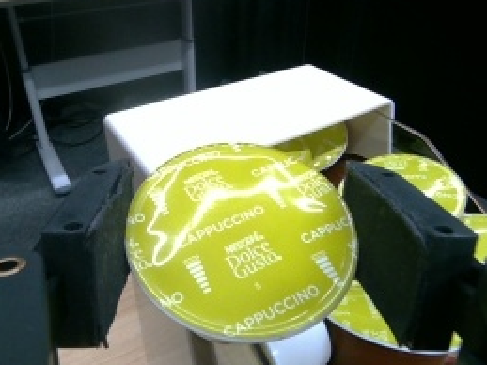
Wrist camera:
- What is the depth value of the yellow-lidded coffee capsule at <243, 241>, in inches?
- It's roughly 3.4 inches from the lens.
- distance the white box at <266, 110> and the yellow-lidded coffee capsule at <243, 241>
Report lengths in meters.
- Around 0.131 meters, point to point.
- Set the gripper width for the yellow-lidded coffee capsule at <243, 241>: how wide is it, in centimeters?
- It measures about 5.0 centimeters.
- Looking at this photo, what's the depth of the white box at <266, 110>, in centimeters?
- Its depth is about 20.7 centimeters.
